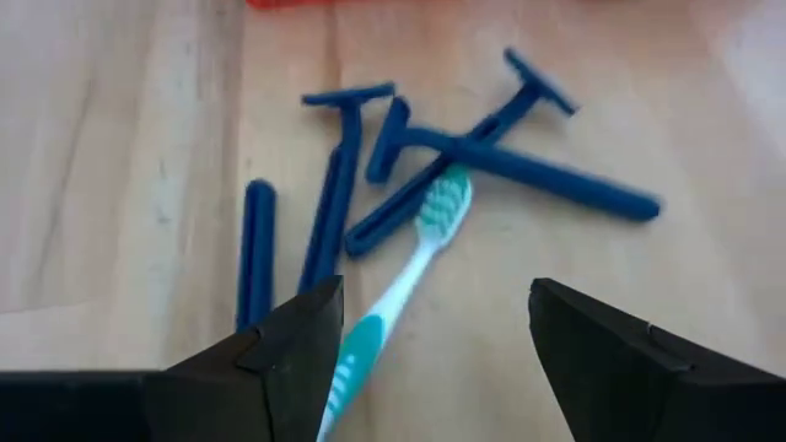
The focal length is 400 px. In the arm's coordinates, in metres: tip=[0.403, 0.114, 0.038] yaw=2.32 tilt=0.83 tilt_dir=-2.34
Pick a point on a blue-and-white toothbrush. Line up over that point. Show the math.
Blue-and-white toothbrush: pixel (448, 195)
Where the gripper would land: (429, 321)
Offset right in the picture ≈ 0.008 m
Offset up in the picture ≈ 0.048 m
Picture right, in the arm's axes = (cos(yaw), sin(yaw)) = (cos(2.32), sin(2.32)) = (-0.681, 0.732)
Picture up, in the arm's axes = (-sin(yaw), cos(yaw)) = (-0.732, -0.681)
Move = offset right × picture right + offset up × picture up = 0.008 × (-0.681, 0.732) + 0.048 × (-0.732, -0.681) = (-0.041, -0.027) m
Target = tip + move = (0.403, 0.114) + (-0.041, -0.027) = (0.362, 0.087) m
Distance to move = √((-0.041)² + (-0.027)²) = 0.049 m
Lined up to begin with (within 0.02 m)? 0.049 ≥ 0.02, so no
